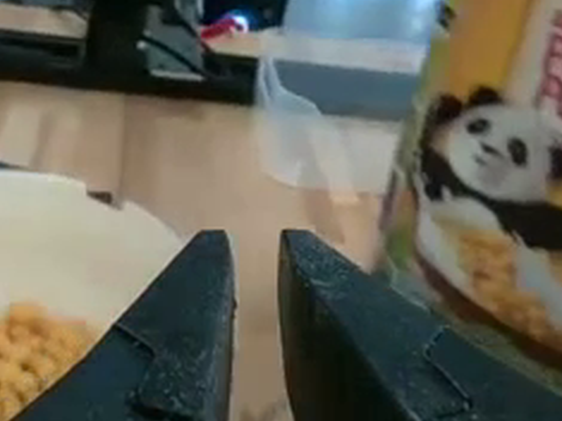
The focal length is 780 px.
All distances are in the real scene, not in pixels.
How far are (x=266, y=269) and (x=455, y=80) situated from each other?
180 mm

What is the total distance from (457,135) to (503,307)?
0.106 m

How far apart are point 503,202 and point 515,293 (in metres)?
0.055

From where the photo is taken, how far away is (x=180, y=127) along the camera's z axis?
26.75 inches

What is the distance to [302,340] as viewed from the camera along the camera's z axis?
0.092 metres

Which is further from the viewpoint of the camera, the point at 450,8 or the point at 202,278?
the point at 450,8

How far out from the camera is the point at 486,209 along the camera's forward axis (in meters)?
0.470

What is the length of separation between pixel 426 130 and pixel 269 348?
0.160 metres

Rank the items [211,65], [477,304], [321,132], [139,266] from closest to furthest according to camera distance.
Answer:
1. [139,266]
2. [477,304]
3. [321,132]
4. [211,65]

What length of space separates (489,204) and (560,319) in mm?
75

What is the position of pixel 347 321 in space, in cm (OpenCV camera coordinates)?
(0.6, 1.1, 7.9)

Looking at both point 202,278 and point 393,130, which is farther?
point 393,130

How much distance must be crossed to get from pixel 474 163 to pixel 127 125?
0.315 meters

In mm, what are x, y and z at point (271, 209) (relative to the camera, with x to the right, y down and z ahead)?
(-9, -2, 599)

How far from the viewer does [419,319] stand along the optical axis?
0.265ft

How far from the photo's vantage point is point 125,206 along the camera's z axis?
0.406m

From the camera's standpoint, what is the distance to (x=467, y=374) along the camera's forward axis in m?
0.070

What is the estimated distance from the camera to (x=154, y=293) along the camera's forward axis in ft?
0.278

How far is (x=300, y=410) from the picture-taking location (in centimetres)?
9.6

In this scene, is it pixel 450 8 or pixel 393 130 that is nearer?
pixel 450 8

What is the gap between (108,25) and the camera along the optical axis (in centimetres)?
67.5

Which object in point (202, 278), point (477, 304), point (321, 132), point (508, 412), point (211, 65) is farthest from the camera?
point (211, 65)

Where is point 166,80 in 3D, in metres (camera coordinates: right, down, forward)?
(-0.107, -0.121, 0.710)
